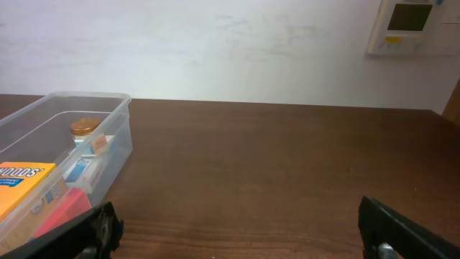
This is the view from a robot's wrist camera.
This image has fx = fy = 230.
How far off is the container at (x=36, y=132) from the hand's fingertips in cm? Answer in JSON.
Answer:
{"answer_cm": 37.3}
